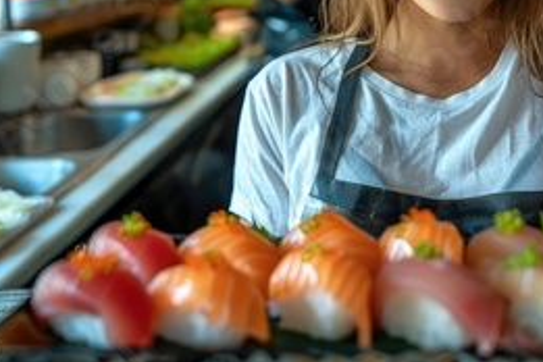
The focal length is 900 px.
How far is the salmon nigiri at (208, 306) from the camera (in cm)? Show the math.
Opposite edges: (152, 300), (265, 300)
Actual size ≈ 9.2 cm
Apparent size = 265 − 152 = 113 px
Depth = focal length × actual size / apparent size = 900 × 9.2 / 113 = 73.3 cm
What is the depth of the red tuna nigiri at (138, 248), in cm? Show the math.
Opposite edges: (103, 224), (162, 270)
Actual size ≈ 6.9 cm
Apparent size = √((162 − 103)² + (270 − 224)²) = 75 px
Depth = focal length × actual size / apparent size = 900 × 6.9 / 75 = 82.8 cm
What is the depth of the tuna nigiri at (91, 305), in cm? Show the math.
Opposite edges: (30, 303), (152, 303)
Actual size ≈ 10.0 cm
Apparent size = 152 − 30 = 122 px
Depth = focal length × actual size / apparent size = 900 × 10.0 / 122 = 73.8 cm
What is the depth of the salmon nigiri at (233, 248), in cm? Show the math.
Opposite edges: (178, 246), (267, 291)
Actual size ≈ 9.3 cm
Apparent size = √((267 − 178)² + (291 − 246)²) = 100 px
Depth = focal length × actual size / apparent size = 900 × 9.3 / 100 = 83.7 cm
